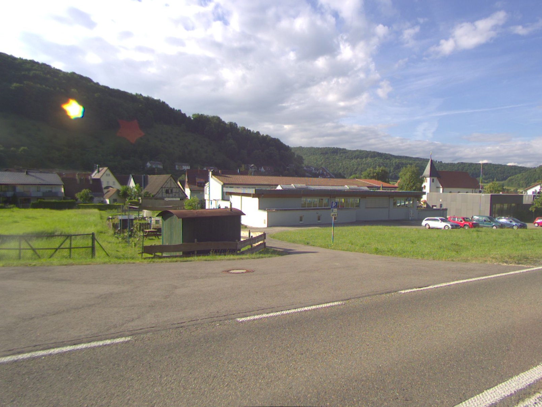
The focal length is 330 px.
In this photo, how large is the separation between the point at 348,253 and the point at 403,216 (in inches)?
1877

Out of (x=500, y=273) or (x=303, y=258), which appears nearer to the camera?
(x=500, y=273)

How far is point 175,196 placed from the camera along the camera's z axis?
7969cm

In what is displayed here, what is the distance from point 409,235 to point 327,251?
12569 millimetres

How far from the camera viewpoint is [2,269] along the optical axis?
883cm

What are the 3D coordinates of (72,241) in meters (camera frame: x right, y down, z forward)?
(-9.04, 1.68, 15.55)

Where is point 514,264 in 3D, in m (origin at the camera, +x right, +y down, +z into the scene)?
(6.36, 1.53, 8.47)

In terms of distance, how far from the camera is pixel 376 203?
55.2 m

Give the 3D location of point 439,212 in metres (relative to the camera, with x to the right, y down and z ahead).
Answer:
(32.44, 1.72, 63.16)

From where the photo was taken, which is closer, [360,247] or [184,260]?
[184,260]

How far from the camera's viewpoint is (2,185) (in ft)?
252

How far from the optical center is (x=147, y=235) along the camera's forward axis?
28142 mm

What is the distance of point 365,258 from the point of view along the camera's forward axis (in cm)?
1067

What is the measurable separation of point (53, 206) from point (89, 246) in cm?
6024

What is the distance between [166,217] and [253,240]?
6.16 meters

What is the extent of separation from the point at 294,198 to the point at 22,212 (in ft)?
132

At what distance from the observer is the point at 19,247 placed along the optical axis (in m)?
14.6

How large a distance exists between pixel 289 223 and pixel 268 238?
782 inches

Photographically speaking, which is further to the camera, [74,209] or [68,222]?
[74,209]

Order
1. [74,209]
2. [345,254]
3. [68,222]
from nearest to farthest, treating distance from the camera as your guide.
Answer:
1. [345,254]
2. [68,222]
3. [74,209]

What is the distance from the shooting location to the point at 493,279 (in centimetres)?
679

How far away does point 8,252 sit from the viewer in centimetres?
1366

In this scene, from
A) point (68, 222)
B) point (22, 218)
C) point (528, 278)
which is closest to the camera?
point (528, 278)
